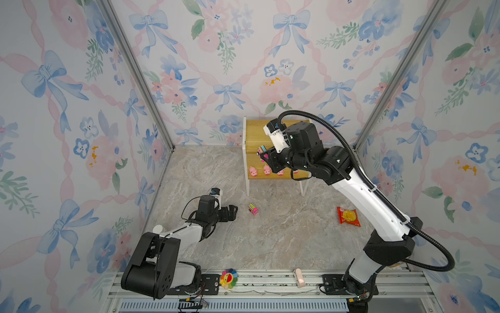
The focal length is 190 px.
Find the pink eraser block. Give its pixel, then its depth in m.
(301, 282), 0.744 m
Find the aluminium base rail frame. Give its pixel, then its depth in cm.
(222, 292), 74.3 cm
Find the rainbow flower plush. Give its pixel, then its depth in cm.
(229, 277), 76.6 cm
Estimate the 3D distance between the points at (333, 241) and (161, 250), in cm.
71.7
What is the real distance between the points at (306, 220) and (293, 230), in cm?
8.6
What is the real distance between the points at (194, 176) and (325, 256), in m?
0.76
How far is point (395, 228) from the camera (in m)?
0.41
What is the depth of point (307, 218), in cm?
93.2
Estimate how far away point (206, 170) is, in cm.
110.8
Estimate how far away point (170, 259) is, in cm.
44.5
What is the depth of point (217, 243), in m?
0.86
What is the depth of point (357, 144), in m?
1.22
